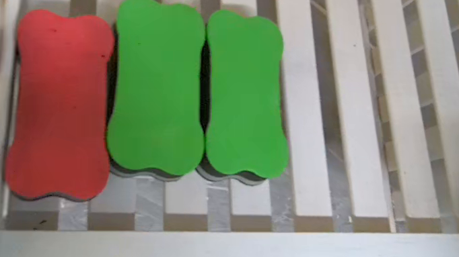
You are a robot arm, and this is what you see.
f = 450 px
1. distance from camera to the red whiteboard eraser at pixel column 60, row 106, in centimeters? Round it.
17 cm
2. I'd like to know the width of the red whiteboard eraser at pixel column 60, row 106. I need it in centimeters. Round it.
3 cm
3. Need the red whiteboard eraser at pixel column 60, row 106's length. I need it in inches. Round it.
3 in
